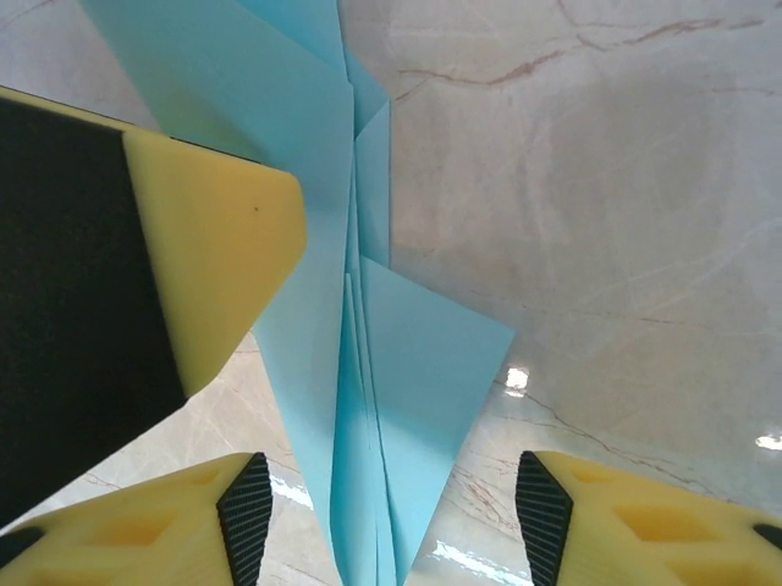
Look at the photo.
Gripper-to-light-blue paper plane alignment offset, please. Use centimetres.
Left: 0.2cm, up: 0.8cm.

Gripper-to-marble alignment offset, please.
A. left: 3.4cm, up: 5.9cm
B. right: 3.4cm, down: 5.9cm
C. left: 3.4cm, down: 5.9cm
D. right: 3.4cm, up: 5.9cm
D

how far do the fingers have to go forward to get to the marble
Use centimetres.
1.9cm.

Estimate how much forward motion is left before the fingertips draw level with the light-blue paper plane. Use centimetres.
2.6cm.

